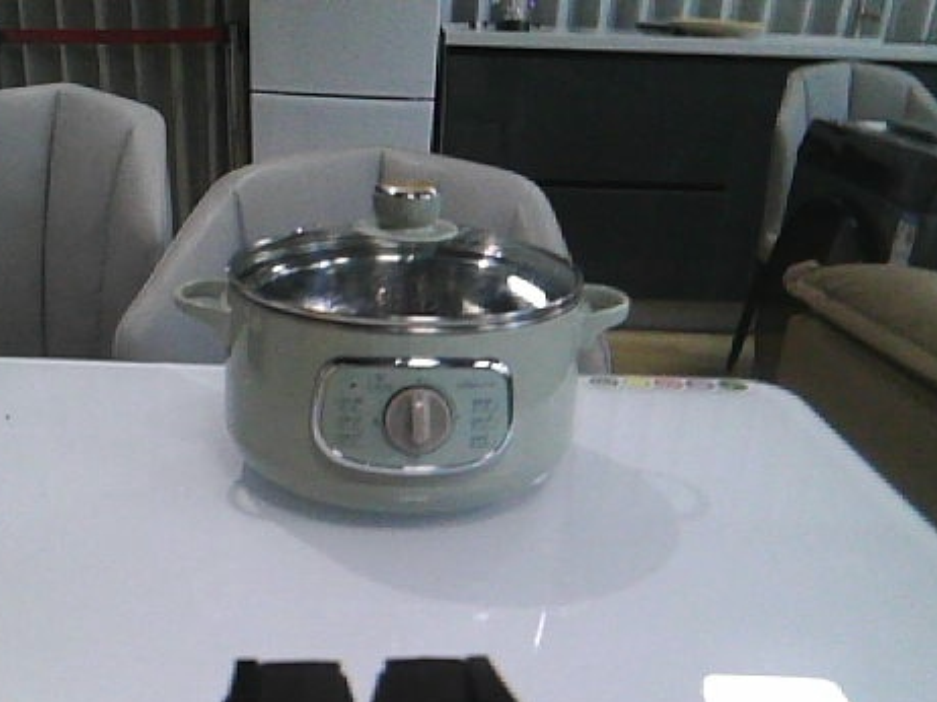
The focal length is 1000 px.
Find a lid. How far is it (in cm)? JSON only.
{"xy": [410, 293], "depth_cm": 64.0}
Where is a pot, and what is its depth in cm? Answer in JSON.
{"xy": [402, 366], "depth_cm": 57.2}
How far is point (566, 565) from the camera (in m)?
0.604
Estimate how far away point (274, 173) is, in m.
1.028
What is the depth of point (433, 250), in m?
0.653
